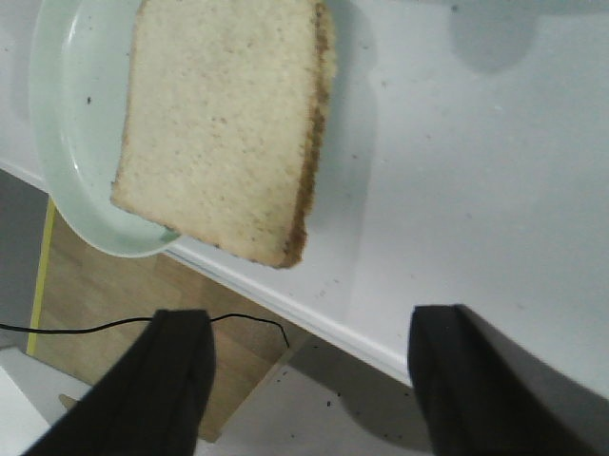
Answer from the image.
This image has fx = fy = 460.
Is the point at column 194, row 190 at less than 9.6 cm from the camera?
No.
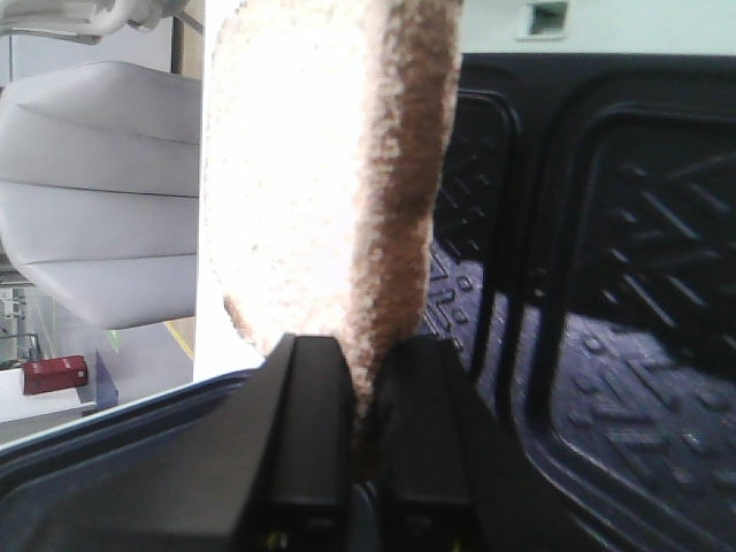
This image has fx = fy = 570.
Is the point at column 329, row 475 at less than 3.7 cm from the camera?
No.
